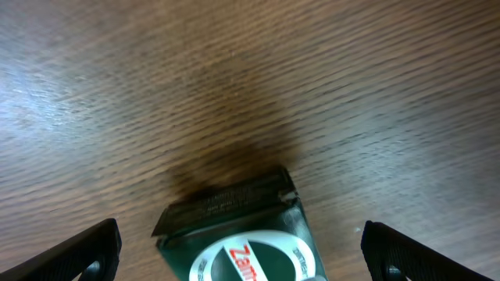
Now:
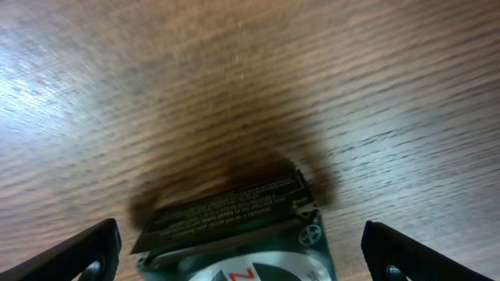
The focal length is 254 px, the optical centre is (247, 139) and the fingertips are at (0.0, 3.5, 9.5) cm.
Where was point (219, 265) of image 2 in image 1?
[221, 243]
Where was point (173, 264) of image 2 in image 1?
[184, 243]
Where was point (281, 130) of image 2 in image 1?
[270, 135]
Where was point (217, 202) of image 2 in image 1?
[219, 196]
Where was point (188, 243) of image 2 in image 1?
[196, 226]
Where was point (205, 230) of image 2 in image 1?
[210, 216]
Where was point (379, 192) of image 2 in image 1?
[355, 185]
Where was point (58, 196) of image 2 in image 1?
[90, 194]
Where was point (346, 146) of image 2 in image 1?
[324, 147]
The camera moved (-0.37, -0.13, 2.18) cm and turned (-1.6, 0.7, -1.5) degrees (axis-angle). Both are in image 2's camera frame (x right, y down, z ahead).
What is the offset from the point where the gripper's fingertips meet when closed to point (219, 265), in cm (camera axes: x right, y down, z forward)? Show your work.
Match in image 1: (221, 243)
Lens distortion: small
Corrected for the turn = (221, 243) rotated by (1.6, -0.7, 1.5) degrees = (216, 234)
Shift in y = 234 - 265 = -31 px
Pixels from centre = 234 - 139 = 95 px
Depth = (focal length * move down - pixels from centre * move ahead) / shift = (254 * (-0.13) - 95 * 2.18) / (-31) = (-33.02 - 207.1) / (-31) = -240.12 / (-31) = 7.7 cm
Right of the camera = (x - centre x) * depth / focal length = (219 - 247) * 7.7 / 254 = -0.8 cm
Down from the camera = (y - centre y) * depth / focal length = (265 - 139) * 7.7 / 254 = 3.8 cm
From the fingertips = (right, down, depth) - fingertips = (-0.8, 3.8, 7.7) - (0.0, 3.5, 9.5) = (-0.8, 0.3, -1.8) cm
Between the fingers? yes
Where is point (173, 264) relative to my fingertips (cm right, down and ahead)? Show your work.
Match in image 1: (184, 243)
Lens distortion: small
Corrected for the turn = (184, 243) rotated by (1.6, -0.7, 1.5) degrees = (179, 233)
Shift in y = 233 - 264 = -31 px
Pixels from centre = 233 - 139 = 94 px
Depth = (focal length * move down - pixels from centre * move ahead) / shift = (254 * (-0.13) - 94 * 2.18) / (-31) = (-33.02 - 204.92) / (-31) = -237.94 / (-31) = 7.7 cm
Right of the camera = (x - centre x) * depth / focal length = (173 - 247) * 7.7 / 254 = -2.2 cm
Down from the camera = (y - centre y) * depth / focal length = (264 - 139) * 7.7 / 254 = 3.8 cm
From the fingertips = (right, down, depth) - fingertips = (-2.2, 3.8, 7.7) - (0.0, 3.5, 9.5) = (-2.2, 0.3, -1.8) cm
Between the fingers? maybe
